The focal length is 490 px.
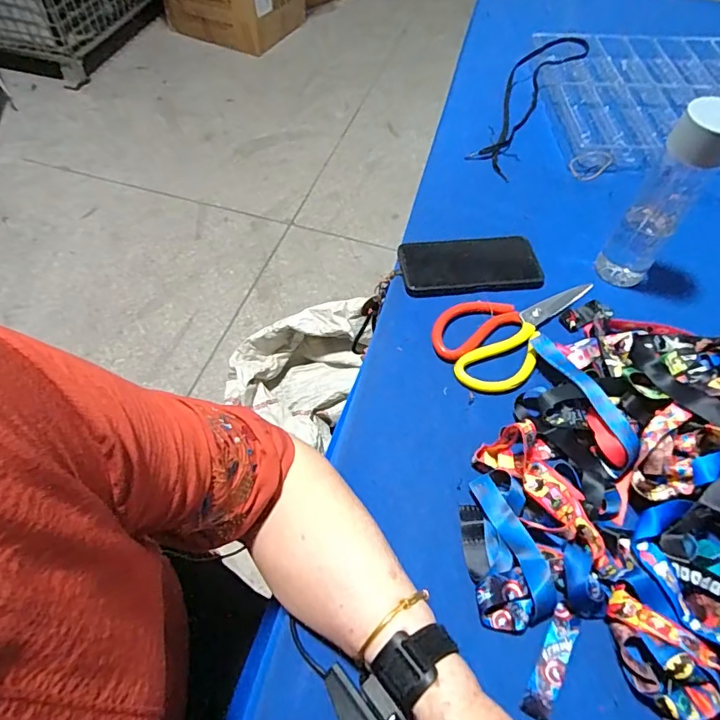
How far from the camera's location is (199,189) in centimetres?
181.5

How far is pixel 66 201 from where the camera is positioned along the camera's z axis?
5.632ft

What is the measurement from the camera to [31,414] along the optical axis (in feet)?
0.710

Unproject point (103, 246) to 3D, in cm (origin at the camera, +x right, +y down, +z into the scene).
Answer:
(-84.6, -37.6, 163.3)

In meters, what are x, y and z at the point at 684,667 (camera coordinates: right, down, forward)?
(0.231, 0.219, 0.352)

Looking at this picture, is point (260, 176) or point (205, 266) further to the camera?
point (260, 176)

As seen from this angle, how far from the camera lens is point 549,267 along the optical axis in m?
0.609

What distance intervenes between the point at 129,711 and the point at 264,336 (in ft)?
2.629

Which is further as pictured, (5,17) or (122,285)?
(5,17)

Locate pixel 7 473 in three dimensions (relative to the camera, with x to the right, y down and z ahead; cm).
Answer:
(-14.9, 4.8, 20.9)

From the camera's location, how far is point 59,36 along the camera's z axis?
1929mm

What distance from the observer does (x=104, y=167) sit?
1.871 meters

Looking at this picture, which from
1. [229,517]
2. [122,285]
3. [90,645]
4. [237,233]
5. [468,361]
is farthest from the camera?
[237,233]

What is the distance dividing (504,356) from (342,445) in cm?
19.9

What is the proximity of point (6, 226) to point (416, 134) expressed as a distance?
1.581 metres

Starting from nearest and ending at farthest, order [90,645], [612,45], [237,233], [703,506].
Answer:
[90,645] → [703,506] → [612,45] → [237,233]

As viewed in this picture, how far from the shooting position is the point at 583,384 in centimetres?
47.5

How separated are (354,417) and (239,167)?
1700 mm

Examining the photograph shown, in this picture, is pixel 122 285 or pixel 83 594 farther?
pixel 122 285

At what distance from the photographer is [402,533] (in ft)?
1.401

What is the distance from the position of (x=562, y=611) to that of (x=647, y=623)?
60mm

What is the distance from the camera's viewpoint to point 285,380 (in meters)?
1.099

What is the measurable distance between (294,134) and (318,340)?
1323mm
